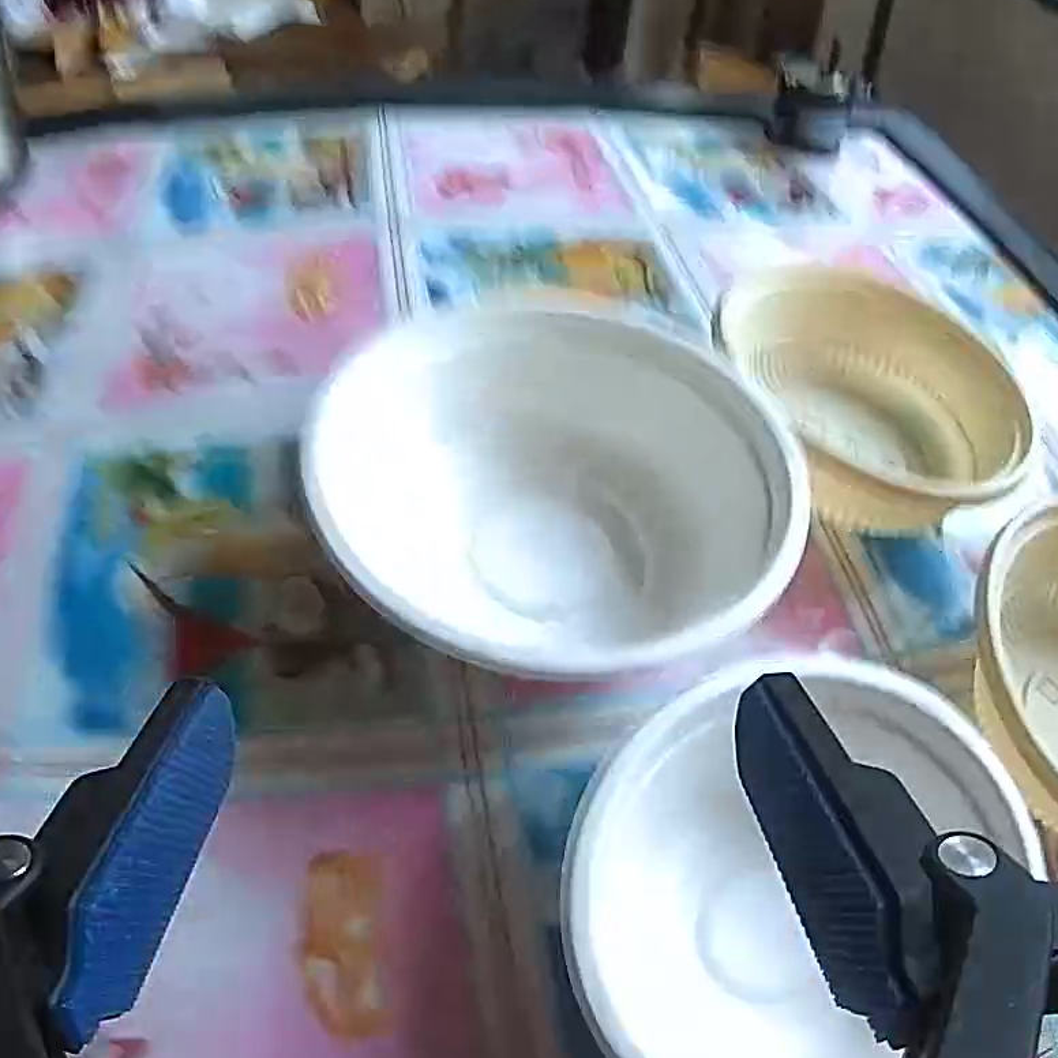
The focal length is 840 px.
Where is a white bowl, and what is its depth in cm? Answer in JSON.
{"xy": [550, 488], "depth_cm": 31.3}
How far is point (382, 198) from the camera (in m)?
0.46
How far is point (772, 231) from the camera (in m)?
0.47
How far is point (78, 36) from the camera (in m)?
1.70
